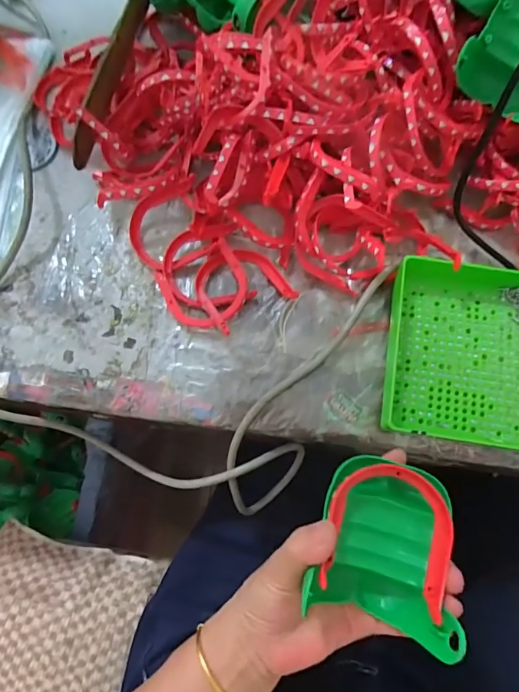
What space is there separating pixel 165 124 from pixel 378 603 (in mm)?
427

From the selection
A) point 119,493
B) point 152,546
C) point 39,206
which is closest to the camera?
point 39,206

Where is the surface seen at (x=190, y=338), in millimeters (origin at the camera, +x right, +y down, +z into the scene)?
(-61, -7, 389)

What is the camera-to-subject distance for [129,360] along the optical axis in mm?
385

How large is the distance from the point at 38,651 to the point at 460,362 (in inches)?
19.84

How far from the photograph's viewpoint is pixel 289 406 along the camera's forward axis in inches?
14.68

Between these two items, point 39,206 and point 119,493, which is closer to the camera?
point 39,206

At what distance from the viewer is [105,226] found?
0.421 metres

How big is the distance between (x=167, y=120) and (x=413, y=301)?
0.919 ft

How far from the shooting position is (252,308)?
395mm

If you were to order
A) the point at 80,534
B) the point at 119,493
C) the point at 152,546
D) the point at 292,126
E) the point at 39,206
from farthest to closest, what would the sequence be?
the point at 152,546 > the point at 119,493 > the point at 80,534 > the point at 39,206 > the point at 292,126

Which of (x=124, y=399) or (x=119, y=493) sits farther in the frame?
(x=119, y=493)

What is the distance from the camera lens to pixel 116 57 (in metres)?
0.411

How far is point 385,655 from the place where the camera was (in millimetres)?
407

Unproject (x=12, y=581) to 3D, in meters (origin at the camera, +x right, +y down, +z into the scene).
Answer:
(-0.268, 0.257, 0.473)

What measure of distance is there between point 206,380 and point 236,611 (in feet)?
0.570

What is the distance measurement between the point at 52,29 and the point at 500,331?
0.564 m

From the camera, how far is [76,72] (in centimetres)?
44.9

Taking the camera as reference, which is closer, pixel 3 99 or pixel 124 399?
pixel 124 399

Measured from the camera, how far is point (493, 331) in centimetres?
37.4

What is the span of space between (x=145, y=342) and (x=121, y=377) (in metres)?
0.037

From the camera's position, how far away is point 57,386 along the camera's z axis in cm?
37.8

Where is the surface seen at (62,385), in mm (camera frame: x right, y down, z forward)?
(-171, 34, 378)
